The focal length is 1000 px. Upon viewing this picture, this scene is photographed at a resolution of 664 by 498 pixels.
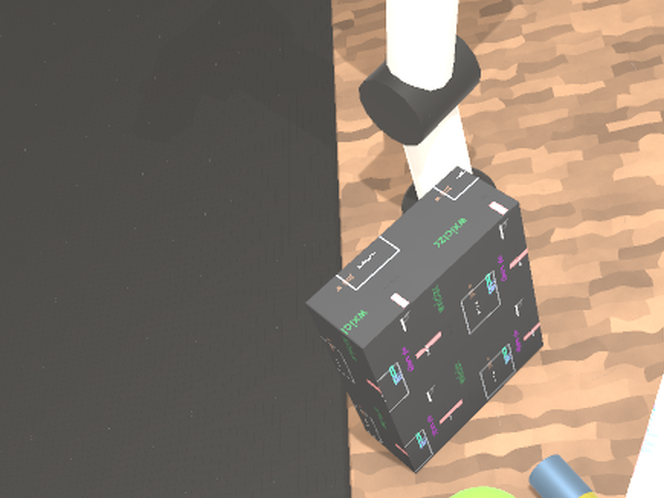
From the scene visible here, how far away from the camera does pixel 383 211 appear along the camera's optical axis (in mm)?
1040

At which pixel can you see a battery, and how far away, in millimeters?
(570, 497), 771 millimeters

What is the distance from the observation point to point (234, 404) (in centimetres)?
171.6

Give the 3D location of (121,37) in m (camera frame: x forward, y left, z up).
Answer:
(2.461, 0.518, 0.520)

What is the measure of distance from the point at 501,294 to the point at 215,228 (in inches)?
48.96

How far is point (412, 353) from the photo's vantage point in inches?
29.46

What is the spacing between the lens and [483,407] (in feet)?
2.866

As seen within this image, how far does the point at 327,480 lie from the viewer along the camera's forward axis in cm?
158.3

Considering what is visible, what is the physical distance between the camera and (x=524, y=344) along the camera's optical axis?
0.867 metres

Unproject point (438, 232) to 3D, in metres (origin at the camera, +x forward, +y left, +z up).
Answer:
(0.744, -0.079, 0.012)

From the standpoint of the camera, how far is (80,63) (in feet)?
8.000

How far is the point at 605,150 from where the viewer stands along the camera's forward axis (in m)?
1.015

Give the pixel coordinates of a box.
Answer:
(432, 316)
